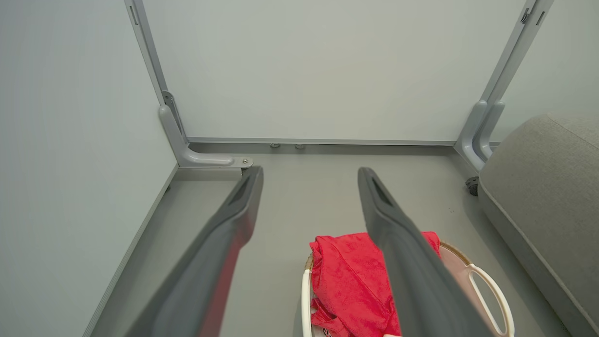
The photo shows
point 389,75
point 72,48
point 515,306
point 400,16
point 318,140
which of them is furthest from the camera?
point 318,140

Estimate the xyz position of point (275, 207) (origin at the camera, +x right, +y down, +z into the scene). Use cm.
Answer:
(-7.3, 12.1, 73.3)

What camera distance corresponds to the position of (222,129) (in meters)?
0.85

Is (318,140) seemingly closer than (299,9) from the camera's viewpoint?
No

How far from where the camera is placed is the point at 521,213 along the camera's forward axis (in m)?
0.51

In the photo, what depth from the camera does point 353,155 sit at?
0.94 meters

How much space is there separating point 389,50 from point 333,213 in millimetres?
505

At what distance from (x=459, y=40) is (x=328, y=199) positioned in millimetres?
604

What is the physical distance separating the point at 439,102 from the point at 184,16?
813 millimetres

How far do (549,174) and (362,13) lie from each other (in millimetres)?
576

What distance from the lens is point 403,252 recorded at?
0.07m

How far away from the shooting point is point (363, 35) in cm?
66.3

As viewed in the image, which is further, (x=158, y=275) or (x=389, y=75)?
(x=389, y=75)

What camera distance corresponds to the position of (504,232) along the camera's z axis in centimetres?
56.1

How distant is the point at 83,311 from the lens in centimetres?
37.0

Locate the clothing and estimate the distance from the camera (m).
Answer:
(349, 286), 0.397 m

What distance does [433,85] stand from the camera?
0.75 metres

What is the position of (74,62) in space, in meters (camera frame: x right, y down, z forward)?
(-0.366, -0.174, 0.378)
